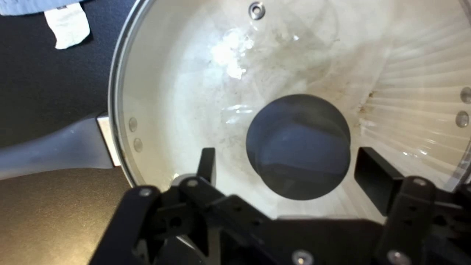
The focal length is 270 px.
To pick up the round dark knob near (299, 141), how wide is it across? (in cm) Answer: 6.0 cm.
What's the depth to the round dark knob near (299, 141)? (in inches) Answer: 5.8 in.
